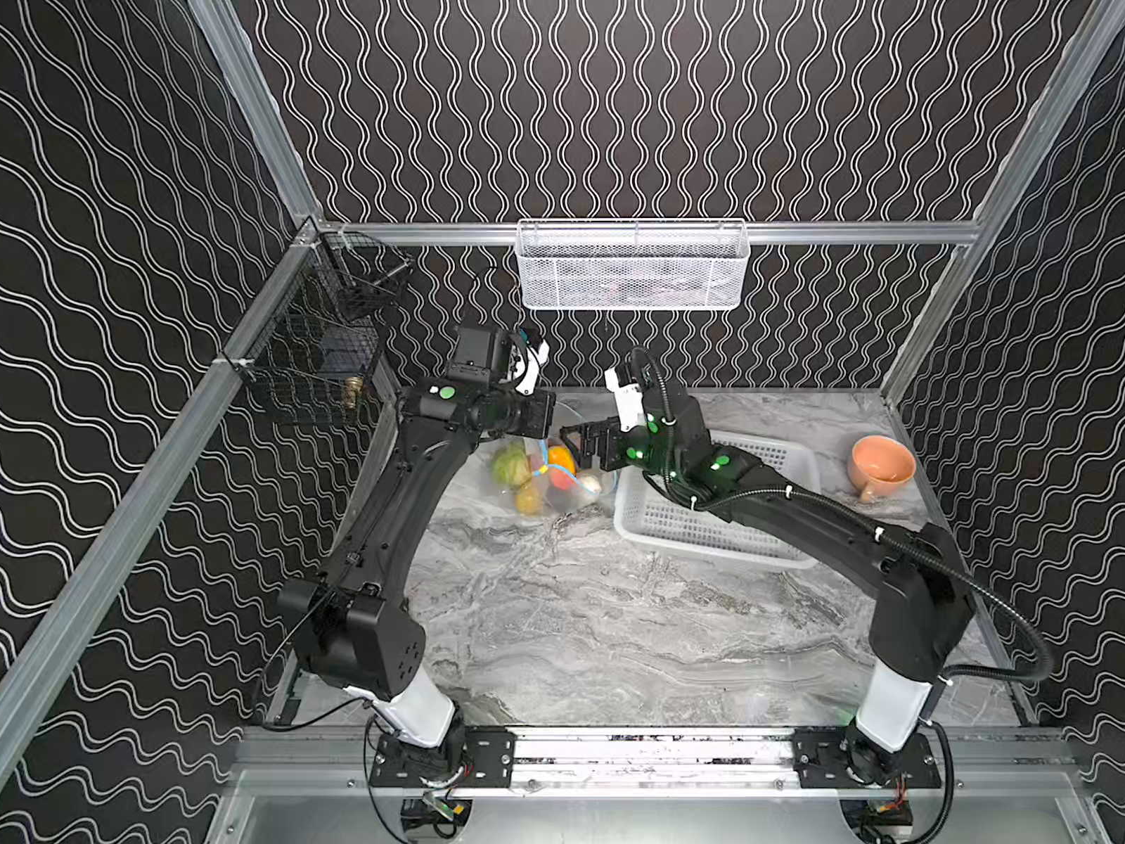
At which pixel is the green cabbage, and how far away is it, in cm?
(512, 463), 100.2 cm
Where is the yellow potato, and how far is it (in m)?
(530, 499), 0.964 m
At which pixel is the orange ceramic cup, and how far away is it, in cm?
(877, 465), 106.5 cm
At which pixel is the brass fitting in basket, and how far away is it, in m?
(352, 384), 0.829 m
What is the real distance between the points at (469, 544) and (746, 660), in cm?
52.8
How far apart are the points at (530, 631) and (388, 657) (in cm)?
45.3
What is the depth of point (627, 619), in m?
0.894
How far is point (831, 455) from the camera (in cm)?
111.9
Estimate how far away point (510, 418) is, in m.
0.664
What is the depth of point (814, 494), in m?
0.555
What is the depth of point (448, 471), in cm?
53.3
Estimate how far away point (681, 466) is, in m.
0.627
